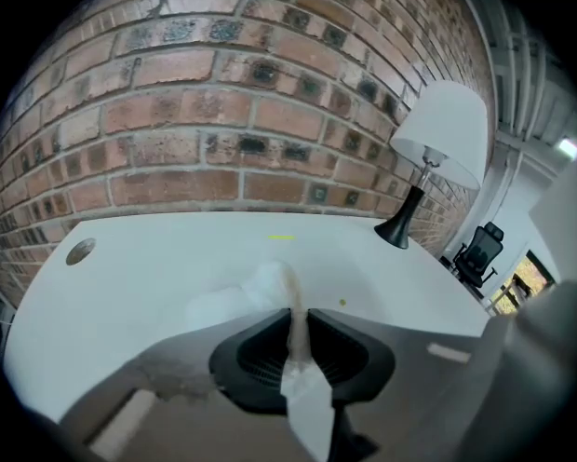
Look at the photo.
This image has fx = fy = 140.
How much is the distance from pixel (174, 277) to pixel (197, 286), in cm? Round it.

3 centimeters or so.

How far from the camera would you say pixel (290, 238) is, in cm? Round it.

It's 21 centimeters away.

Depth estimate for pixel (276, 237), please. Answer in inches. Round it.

Depth: 8 inches.

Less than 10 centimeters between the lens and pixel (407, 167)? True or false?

False

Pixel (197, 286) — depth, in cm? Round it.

Estimated at 11 centimeters.

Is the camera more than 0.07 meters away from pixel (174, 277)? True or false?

True

